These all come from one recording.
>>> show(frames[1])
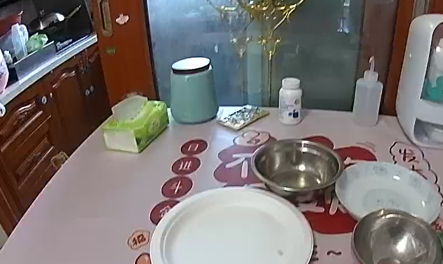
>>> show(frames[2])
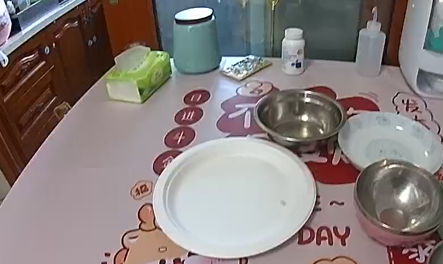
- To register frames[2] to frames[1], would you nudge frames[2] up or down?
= down
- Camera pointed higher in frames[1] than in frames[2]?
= yes
